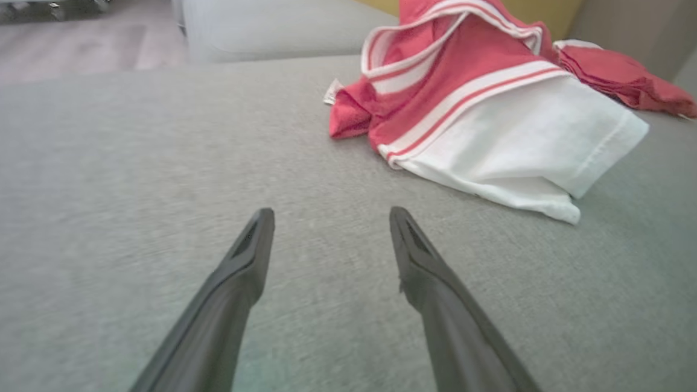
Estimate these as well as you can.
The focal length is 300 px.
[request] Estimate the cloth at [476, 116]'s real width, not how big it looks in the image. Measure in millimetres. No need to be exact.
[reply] 178 mm
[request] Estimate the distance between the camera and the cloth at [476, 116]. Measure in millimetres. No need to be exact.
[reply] 189 mm
